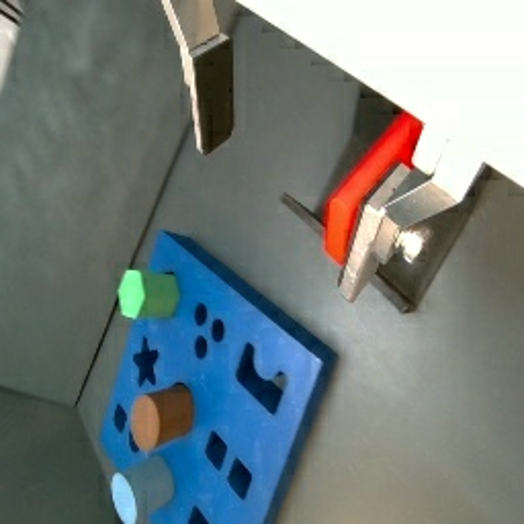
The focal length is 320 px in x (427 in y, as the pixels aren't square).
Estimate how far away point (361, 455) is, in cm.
29.9
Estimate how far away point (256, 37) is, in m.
0.39
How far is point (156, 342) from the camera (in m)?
0.38
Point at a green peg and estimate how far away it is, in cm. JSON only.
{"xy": [140, 293], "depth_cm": 32.4}
